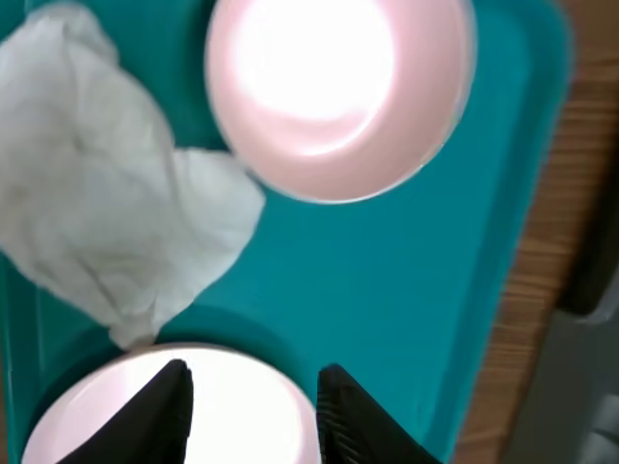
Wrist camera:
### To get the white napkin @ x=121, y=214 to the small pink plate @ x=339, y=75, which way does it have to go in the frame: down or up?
Up

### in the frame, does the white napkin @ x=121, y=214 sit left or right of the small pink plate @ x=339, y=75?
Left

